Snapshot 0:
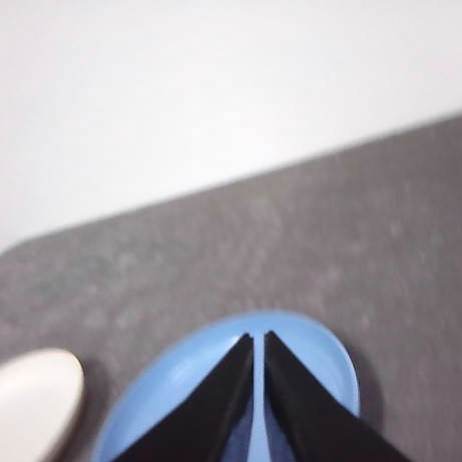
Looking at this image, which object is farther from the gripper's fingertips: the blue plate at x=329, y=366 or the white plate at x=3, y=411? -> The white plate.
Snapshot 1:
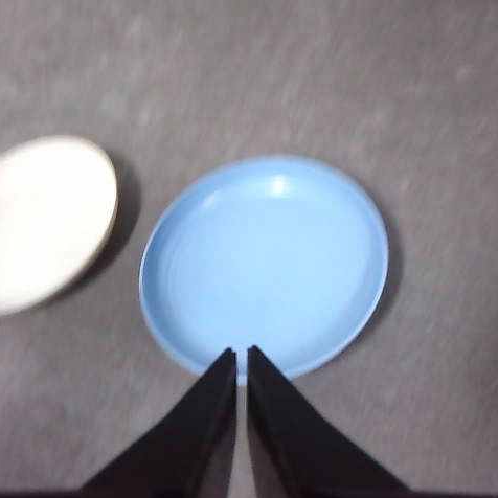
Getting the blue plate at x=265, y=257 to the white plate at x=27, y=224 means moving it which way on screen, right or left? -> Left.
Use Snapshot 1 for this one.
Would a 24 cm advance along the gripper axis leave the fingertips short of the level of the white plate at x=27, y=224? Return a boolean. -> True
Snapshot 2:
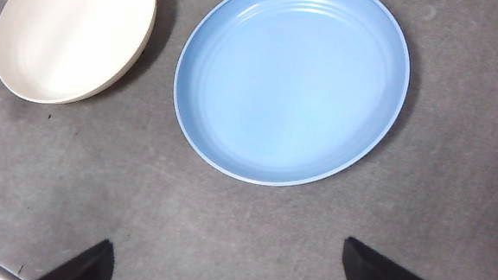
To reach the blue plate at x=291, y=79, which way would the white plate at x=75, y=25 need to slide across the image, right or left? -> Right.
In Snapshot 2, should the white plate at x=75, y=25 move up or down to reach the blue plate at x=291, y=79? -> Down.
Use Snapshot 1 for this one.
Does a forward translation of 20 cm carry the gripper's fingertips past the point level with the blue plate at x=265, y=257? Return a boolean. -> False
